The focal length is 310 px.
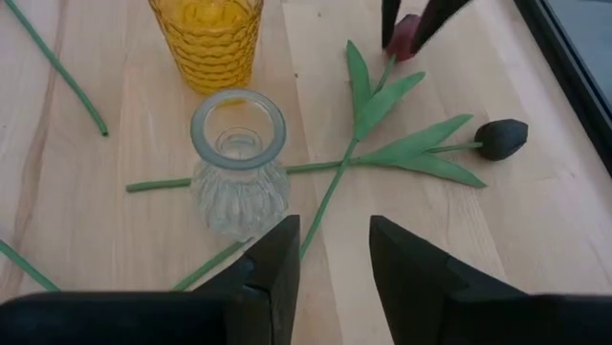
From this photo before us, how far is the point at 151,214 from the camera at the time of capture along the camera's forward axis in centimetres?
21.0

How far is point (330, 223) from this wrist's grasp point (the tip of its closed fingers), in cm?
12.4

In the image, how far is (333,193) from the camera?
0.792ft

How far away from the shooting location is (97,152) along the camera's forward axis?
0.719ft

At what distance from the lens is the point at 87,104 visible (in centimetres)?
22.9

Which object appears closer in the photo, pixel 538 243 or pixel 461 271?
pixel 461 271

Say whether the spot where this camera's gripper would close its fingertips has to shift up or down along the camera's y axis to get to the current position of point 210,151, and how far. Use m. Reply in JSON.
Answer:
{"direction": "up", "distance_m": 0.027}

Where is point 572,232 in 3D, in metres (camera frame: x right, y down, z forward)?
(0.233, 0.051, 0.269)

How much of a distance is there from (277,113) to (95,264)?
6.27 inches

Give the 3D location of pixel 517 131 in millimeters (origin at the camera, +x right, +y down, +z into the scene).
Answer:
(183, -37, 266)

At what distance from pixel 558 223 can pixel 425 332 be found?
28.3 centimetres

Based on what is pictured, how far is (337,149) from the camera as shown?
25.7cm

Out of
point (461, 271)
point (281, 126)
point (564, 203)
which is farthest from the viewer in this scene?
point (564, 203)

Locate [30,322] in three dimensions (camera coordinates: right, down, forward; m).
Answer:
(-0.031, 0.017, 0.035)

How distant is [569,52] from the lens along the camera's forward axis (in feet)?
1.119

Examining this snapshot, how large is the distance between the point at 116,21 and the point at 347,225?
262 mm

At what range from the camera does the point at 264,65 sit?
27.7 centimetres

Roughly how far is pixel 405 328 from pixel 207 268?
156 millimetres

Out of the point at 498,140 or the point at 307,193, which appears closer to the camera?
the point at 307,193

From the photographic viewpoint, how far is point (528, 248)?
0.255 metres

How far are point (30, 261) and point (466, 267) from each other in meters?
0.238

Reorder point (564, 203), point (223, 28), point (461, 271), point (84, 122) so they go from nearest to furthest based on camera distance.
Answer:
point (461, 271)
point (223, 28)
point (84, 122)
point (564, 203)

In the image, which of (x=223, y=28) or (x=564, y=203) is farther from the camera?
(x=564, y=203)

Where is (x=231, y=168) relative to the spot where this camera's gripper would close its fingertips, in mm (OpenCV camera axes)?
(-39, -21, 7)

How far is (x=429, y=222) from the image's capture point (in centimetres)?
24.7

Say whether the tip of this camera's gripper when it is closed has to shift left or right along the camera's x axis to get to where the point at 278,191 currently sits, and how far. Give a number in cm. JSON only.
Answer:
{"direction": "left", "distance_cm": 2.7}

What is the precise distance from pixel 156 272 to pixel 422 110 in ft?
0.843
